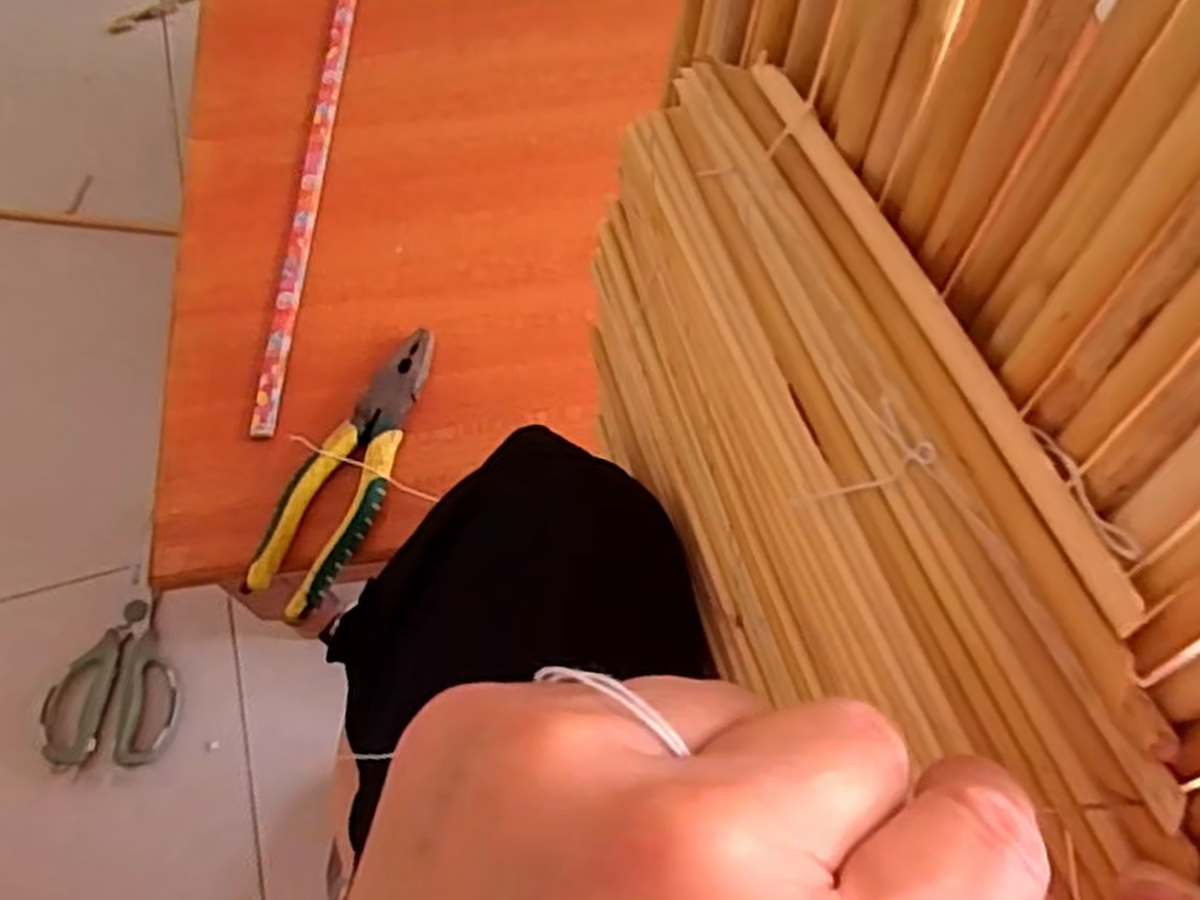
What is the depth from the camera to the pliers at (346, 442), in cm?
57.5
